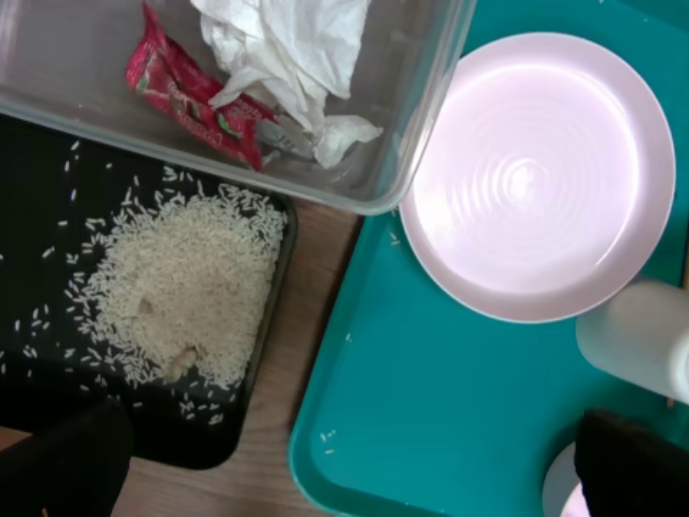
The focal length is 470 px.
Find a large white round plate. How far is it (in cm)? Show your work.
Pixel: (537, 201)
Edges: (492, 317), (601, 46)
Span in pixels = √((601 − 492)² + (317 − 46)²) = 292 px
Real span ≈ 19.0 cm
Depth = focal length × real span ÷ span in pixels = 470 × 19.0 ÷ 292 = 30.6 cm
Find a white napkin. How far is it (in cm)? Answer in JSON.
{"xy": [286, 42], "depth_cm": 24.8}
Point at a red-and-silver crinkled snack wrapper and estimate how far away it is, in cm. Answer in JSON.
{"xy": [168, 79], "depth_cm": 24.6}
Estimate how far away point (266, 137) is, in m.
0.249
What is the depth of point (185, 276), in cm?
30.9
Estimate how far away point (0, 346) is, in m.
0.309
